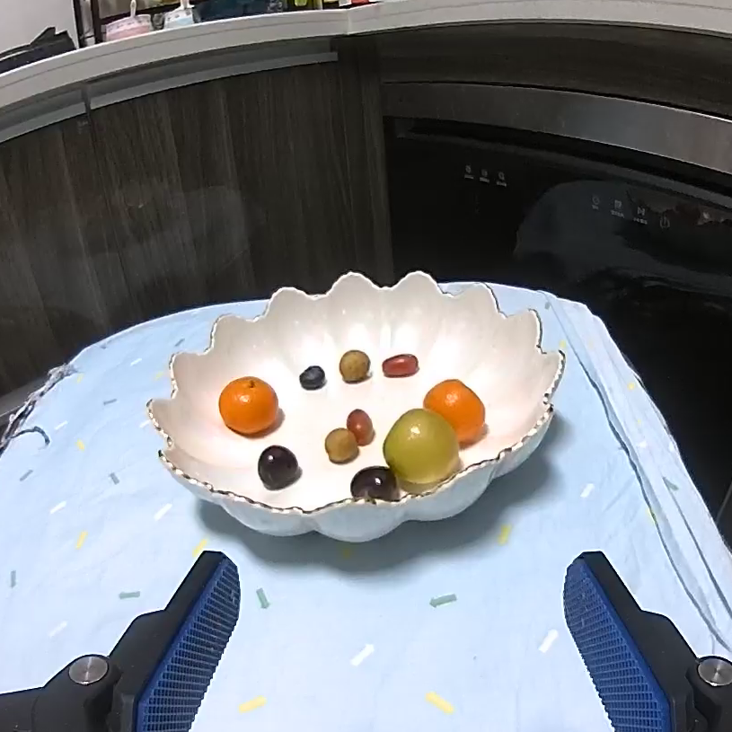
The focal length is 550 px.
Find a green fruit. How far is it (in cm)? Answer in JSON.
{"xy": [420, 446], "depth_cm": 33.6}
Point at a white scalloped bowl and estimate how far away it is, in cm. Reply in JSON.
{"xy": [455, 333], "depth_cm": 45.7}
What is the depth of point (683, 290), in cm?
49.5
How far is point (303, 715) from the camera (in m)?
0.239
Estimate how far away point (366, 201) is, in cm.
83.5
